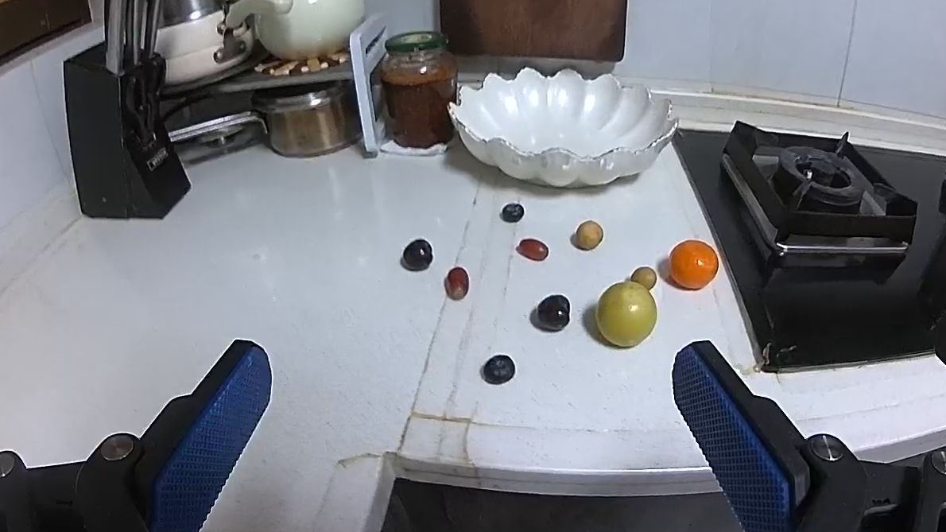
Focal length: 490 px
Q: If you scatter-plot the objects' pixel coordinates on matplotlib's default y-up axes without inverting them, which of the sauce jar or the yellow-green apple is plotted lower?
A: The sauce jar
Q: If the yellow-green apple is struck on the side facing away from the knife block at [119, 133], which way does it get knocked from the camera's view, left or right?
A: Left
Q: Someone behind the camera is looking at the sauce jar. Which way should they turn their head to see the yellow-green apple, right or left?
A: Right
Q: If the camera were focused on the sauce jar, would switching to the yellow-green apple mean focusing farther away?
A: No
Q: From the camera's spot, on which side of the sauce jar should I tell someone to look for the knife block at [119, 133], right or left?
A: Left
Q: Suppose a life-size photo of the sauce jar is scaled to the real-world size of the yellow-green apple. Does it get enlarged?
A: No
